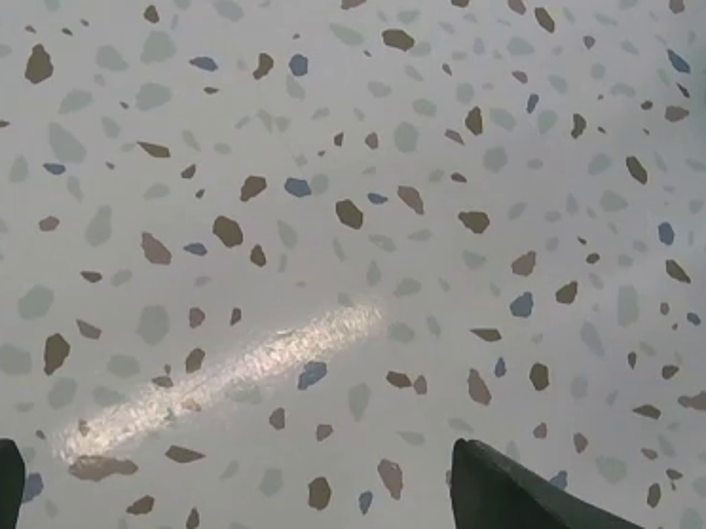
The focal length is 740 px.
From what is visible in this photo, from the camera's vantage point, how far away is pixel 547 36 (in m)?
0.52

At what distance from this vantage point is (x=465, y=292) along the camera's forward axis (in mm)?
427

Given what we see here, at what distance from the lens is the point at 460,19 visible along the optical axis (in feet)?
1.65

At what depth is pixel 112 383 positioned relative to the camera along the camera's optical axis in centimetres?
34.5

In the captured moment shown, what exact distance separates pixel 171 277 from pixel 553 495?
292mm

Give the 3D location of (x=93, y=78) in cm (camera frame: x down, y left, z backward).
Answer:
(-10.2, 14.3, -40.3)

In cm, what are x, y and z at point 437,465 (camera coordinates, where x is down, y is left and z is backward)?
(10.5, -4.4, -38.4)

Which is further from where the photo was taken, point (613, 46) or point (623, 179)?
point (613, 46)

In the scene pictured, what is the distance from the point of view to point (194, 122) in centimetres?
41.3

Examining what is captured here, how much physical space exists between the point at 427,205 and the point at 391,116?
60 mm

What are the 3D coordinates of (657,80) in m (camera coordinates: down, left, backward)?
(-0.124, -0.206, -0.539)

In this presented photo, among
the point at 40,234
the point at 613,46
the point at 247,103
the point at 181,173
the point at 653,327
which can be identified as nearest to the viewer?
the point at 40,234

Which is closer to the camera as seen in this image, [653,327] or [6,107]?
[6,107]

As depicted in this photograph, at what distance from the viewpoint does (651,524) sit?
16.16 inches

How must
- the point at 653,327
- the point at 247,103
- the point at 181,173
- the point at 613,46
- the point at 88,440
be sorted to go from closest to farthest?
the point at 88,440 < the point at 181,173 < the point at 247,103 < the point at 653,327 < the point at 613,46

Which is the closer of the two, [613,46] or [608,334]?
[608,334]

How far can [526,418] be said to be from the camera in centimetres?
41.0

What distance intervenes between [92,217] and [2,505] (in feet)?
0.87

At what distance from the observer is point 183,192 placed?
0.40 meters

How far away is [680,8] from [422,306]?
32.5 centimetres

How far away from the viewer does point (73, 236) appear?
1.203 feet

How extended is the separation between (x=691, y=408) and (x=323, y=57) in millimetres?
300

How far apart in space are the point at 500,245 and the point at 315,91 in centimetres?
14.1
